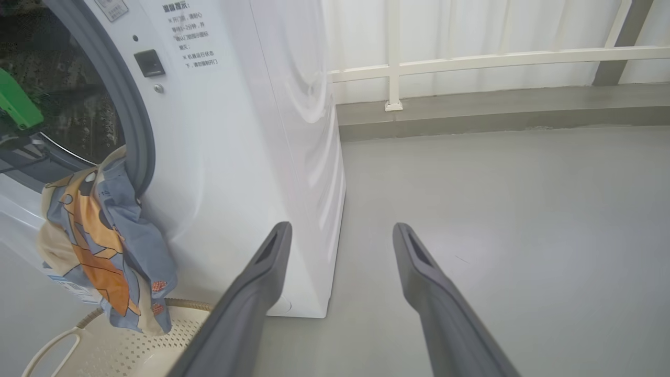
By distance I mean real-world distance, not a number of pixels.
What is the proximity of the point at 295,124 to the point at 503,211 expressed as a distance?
0.597 m

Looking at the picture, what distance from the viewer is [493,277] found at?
0.521 meters

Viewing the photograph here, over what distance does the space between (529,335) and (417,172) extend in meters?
0.556

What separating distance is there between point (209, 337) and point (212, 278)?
1.379 feet

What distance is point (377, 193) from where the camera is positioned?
2.651 feet

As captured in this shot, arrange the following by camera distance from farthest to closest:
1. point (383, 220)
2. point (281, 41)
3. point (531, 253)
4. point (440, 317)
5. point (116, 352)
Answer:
point (383, 220), point (531, 253), point (116, 352), point (281, 41), point (440, 317)

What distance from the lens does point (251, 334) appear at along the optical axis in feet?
0.226

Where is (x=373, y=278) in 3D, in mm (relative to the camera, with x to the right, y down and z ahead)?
(87, 155, 567)

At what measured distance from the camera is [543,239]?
1.879 feet

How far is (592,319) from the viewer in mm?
423

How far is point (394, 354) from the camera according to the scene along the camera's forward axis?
440 millimetres

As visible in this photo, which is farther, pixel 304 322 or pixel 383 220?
pixel 383 220

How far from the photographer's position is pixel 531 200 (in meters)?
0.676

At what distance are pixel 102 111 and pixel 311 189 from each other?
584mm

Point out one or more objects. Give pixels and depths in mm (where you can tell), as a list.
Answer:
- pale ribbed backdrop (523, 23): 910 mm
- dark post (620, 42)
- low grey kerb (497, 112): 978 mm
- white rail (471, 61): 996 mm

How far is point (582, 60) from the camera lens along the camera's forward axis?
93.4 cm

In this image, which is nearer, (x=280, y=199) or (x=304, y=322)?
(x=280, y=199)

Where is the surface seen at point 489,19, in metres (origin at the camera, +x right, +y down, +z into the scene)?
(0.570, -0.694, 0.920)
